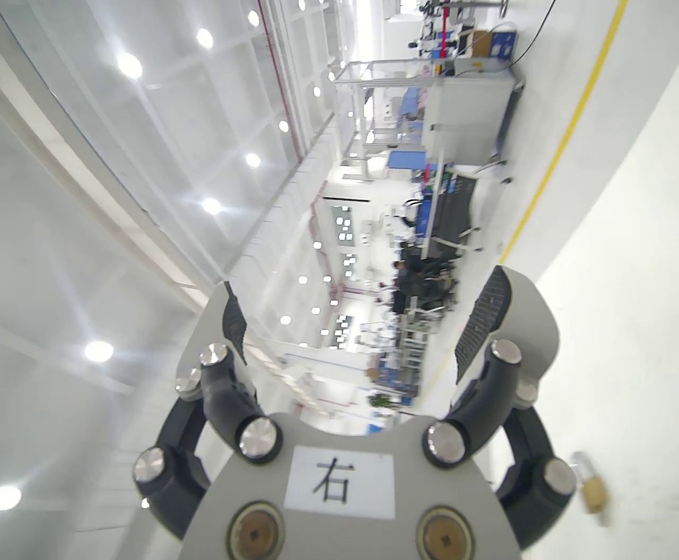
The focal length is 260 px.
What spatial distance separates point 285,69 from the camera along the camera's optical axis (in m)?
5.525

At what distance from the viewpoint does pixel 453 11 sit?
3.284 metres

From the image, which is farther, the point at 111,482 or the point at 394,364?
the point at 394,364

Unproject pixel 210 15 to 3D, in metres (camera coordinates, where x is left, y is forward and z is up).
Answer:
(2.105, 3.911, 4.194)

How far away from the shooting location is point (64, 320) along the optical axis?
2.487 meters

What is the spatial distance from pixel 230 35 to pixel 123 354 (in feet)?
17.960

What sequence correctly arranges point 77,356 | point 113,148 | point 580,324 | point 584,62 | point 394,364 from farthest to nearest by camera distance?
point 394,364, point 113,148, point 77,356, point 584,62, point 580,324

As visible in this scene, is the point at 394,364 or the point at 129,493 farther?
the point at 394,364

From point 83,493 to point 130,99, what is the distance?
4.682m

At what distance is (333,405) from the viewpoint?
658.0 cm

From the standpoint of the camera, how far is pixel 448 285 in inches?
196.31

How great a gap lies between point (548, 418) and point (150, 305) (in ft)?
13.487

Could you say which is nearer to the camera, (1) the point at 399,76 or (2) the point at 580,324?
(2) the point at 580,324

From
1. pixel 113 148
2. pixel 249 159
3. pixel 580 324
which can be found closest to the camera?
pixel 580 324

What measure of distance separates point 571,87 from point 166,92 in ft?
15.220

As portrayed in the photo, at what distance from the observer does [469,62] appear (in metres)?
2.702

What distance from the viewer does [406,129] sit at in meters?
3.357

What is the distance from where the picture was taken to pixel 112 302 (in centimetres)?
292.4

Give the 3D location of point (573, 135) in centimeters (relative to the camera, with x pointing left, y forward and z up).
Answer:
(-159.8, 159.6, 89.1)

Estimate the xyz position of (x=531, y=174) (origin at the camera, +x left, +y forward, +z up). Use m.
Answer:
(-1.759, 2.217, 0.840)

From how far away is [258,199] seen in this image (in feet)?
17.174

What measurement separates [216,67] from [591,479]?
5.859 m

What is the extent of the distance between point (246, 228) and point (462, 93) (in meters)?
4.047
